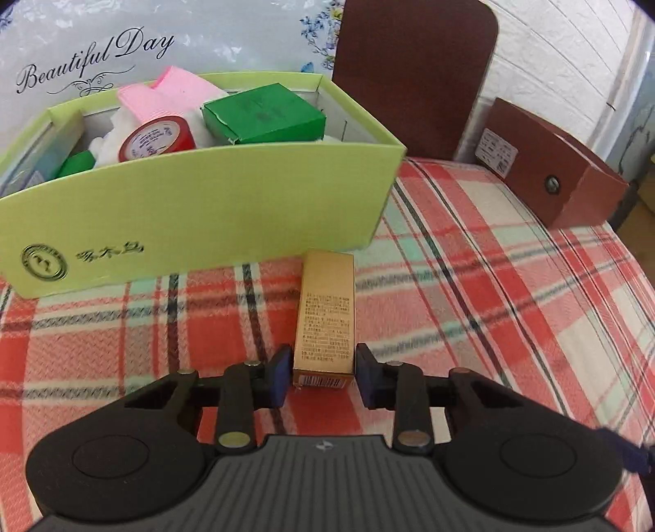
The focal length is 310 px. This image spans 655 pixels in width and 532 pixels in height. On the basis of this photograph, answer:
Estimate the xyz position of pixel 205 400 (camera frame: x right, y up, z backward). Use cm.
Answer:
(-4.0, -4.2, -9.2)

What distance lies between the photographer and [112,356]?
14.2 centimetres

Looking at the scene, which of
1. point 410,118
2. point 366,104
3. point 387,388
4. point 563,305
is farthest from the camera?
point 410,118

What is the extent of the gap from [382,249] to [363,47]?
0.21 metres

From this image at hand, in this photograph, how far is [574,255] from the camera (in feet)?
1.00

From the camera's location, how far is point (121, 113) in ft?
0.58

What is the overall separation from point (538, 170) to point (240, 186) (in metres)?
0.38

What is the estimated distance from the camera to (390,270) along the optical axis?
8.88 inches

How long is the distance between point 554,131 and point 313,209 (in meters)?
0.58

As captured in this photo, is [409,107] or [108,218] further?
[409,107]

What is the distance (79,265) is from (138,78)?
18.2 centimetres

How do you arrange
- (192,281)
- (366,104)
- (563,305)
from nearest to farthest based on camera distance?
(192,281) < (563,305) < (366,104)

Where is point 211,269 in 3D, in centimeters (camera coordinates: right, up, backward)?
(-7.4, 0.5, -19.4)

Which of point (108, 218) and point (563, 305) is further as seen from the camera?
point (563, 305)

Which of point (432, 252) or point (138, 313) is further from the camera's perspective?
point (432, 252)

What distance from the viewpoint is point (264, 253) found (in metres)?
0.20

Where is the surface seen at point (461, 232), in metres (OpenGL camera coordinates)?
(0.134, 0.043, -0.269)

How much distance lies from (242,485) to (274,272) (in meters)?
0.16

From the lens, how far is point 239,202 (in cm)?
15.8

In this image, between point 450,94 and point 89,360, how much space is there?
0.44m

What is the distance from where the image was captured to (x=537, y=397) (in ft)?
0.57

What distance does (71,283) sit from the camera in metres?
0.15

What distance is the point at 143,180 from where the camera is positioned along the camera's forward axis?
12.4cm
